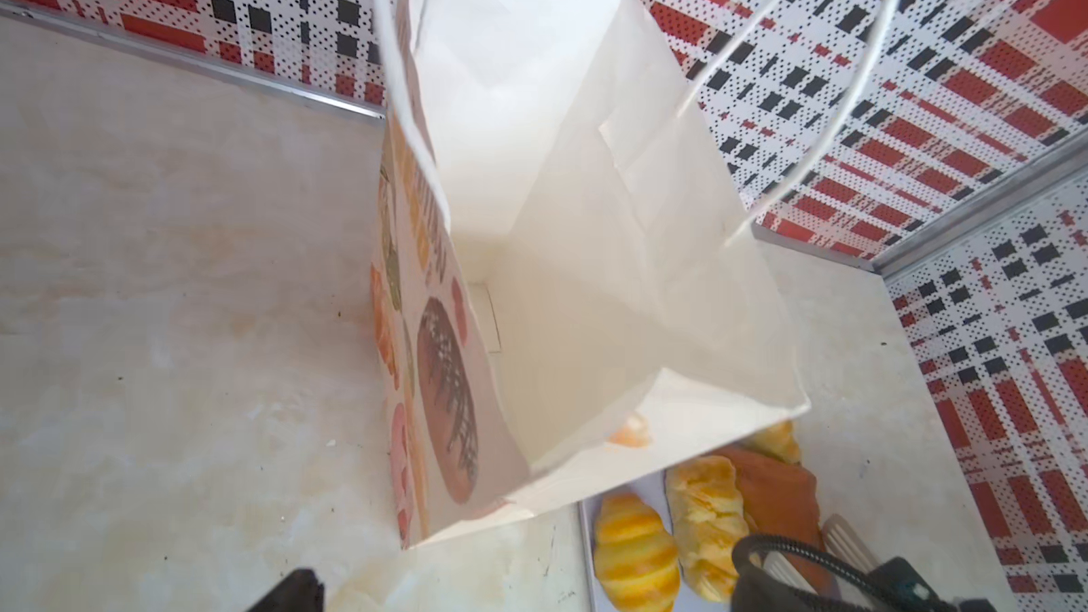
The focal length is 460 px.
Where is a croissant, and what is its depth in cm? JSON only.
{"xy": [636, 556], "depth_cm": 34.7}
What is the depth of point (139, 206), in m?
0.361
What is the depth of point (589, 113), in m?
0.252
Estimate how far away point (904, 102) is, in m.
0.546
